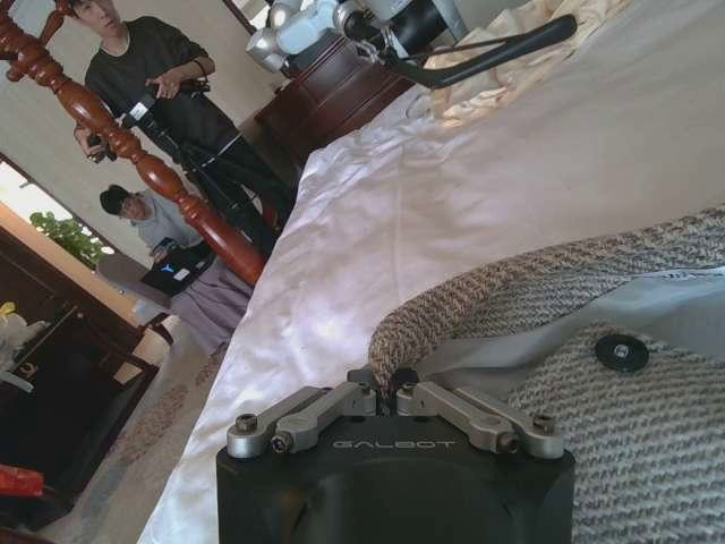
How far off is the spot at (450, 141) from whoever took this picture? 0.85 m.
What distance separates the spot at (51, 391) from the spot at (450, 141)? 3.45 m.
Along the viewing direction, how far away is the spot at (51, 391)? 3.13 m.
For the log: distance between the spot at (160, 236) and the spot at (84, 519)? 1.86 m.
